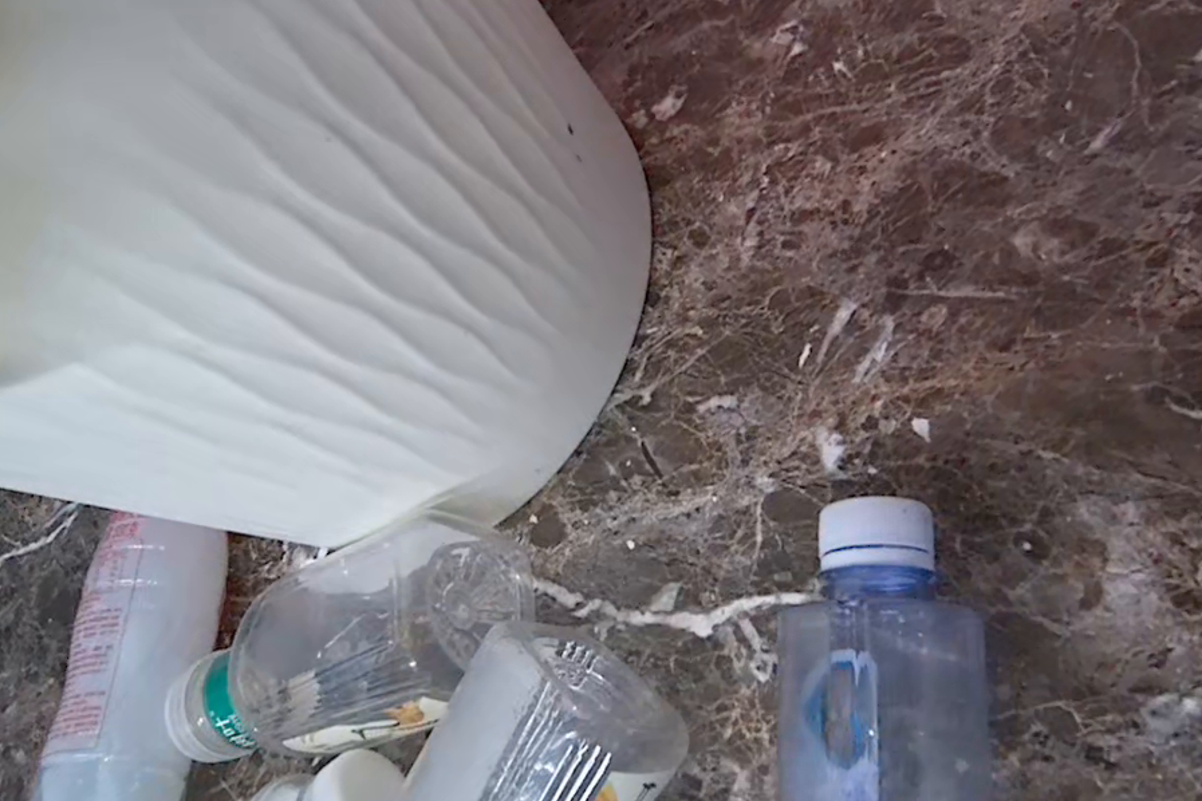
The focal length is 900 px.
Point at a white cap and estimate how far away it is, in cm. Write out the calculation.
Position in the image: (866, 529)
Edges: (819, 534), (932, 533)
Size in pixels = √((932 − 819)² + (534 − 533)²) = 113 px
Actual size ≈ 3.1 cm
Depth = focal length × actual size / size in pixels = 900 × 3.1 / 113 = 24.7 cm
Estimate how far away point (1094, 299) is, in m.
0.279
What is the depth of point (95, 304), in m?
0.196
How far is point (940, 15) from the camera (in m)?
0.332
